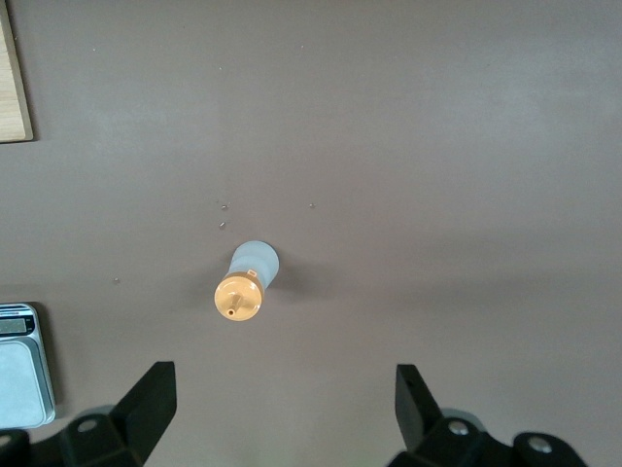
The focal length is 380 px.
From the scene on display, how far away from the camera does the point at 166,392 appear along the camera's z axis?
144mm

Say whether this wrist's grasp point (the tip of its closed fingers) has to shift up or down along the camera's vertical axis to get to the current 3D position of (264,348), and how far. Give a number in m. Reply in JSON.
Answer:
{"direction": "down", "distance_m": 0.123}

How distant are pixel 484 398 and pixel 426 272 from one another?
0.244m

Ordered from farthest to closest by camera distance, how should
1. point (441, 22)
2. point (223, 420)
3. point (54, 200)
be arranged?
point (223, 420)
point (54, 200)
point (441, 22)

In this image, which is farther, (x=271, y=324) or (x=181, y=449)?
(x=181, y=449)

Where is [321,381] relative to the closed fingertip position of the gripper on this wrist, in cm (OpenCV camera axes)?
(2.3, 18.1, 45.1)

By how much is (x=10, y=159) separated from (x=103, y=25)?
0.238 meters

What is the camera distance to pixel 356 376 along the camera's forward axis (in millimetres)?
613

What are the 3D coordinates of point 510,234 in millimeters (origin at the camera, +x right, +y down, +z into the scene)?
(302, 0, 572)

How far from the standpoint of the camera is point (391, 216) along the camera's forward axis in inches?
22.26

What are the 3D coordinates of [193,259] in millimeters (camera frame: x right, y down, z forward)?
(-183, 37, 575)

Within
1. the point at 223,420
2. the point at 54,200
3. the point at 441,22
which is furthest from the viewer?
the point at 223,420

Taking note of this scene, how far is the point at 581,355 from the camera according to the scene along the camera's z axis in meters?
0.610

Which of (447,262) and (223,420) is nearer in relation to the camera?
(447,262)

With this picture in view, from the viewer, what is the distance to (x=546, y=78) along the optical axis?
53.2 centimetres

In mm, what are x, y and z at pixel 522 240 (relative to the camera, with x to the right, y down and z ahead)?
(321, 9, 574)

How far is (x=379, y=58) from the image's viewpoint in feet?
1.722

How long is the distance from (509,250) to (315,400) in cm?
39.2

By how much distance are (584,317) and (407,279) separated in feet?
0.972

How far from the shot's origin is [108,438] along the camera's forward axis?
0.102 m

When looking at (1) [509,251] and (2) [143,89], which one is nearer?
(2) [143,89]

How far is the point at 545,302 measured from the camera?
593mm

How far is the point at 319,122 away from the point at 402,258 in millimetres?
239

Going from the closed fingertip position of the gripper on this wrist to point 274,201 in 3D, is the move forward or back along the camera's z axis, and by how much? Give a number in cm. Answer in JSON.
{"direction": "forward", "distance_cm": 39.6}

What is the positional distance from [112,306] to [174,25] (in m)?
0.427

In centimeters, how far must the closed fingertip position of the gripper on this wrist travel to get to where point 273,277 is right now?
38.4

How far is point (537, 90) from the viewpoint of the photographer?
1.754ft
